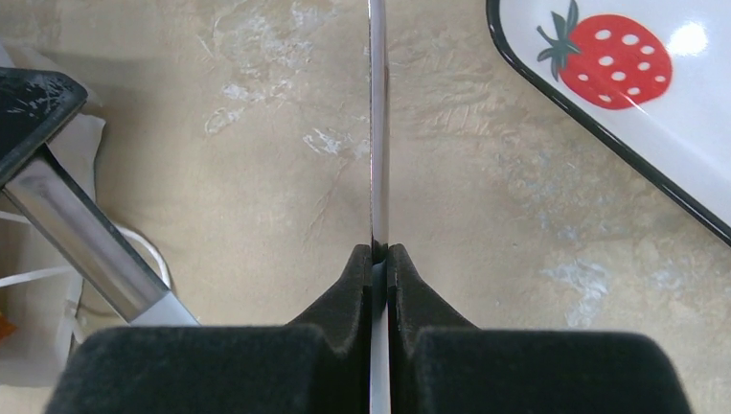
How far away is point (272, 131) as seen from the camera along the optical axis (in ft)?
0.85

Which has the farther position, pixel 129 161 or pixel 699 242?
pixel 129 161

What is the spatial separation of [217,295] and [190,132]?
0.363ft

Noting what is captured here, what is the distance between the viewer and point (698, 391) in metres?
0.19

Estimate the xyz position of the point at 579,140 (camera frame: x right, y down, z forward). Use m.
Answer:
(0.106, -0.033, 0.200)

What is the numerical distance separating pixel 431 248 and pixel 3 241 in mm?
356

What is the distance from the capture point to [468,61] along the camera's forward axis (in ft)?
0.71

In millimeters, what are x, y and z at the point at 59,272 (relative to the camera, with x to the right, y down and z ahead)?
(-236, 51, 327)

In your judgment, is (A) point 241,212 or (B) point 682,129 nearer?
(B) point 682,129

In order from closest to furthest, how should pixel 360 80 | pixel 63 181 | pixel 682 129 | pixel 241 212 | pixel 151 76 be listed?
pixel 63 181
pixel 682 129
pixel 360 80
pixel 241 212
pixel 151 76

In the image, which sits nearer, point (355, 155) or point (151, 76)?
point (355, 155)

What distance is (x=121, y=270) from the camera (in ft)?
0.51

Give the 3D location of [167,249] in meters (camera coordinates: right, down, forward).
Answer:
(-0.138, 0.030, 0.294)

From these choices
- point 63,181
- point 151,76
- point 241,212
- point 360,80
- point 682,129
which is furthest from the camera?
point 151,76

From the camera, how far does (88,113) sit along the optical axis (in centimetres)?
31.3

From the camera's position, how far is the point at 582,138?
199 millimetres

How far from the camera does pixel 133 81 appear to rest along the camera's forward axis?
29.8cm

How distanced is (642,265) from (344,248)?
15.6 centimetres

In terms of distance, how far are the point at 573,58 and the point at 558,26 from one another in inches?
0.71

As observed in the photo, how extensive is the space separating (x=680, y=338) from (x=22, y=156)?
27.9 centimetres

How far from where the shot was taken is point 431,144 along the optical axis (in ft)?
0.74

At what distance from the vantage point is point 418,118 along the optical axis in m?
0.23

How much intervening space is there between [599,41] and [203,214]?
25.2cm
